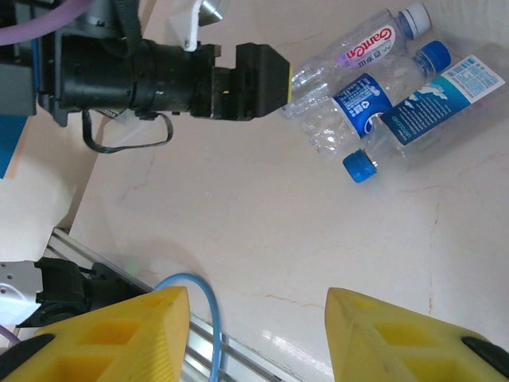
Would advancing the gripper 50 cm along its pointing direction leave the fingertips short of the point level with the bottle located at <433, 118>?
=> No.
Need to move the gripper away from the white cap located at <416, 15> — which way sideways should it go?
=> left
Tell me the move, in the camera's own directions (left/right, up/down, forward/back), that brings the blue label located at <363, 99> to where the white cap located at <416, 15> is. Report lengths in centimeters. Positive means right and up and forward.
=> 5.9, 9.0, 0.9
